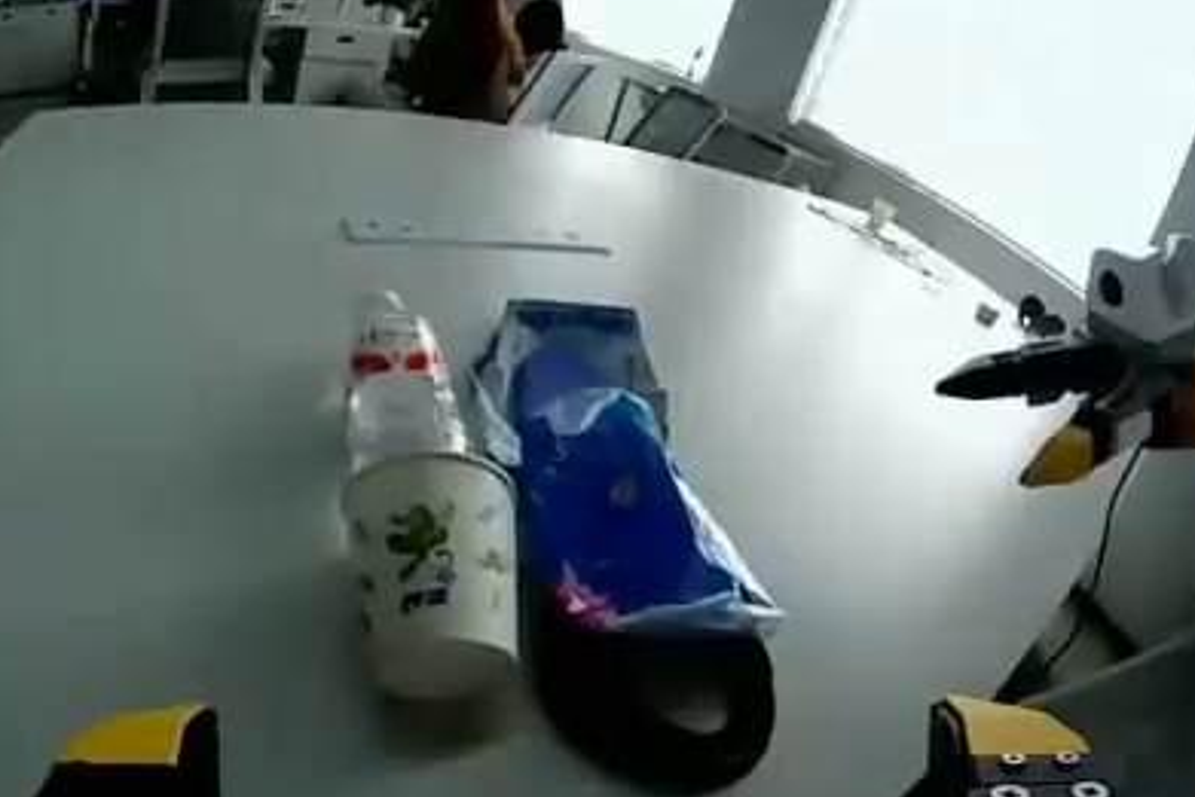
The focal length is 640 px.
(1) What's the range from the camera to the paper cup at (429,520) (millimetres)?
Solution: 229 mm
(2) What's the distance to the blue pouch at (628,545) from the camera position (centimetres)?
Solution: 27.7 cm
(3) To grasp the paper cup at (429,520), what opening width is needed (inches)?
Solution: 2.3 in
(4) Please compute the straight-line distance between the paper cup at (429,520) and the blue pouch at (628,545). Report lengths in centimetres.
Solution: 9.2 cm
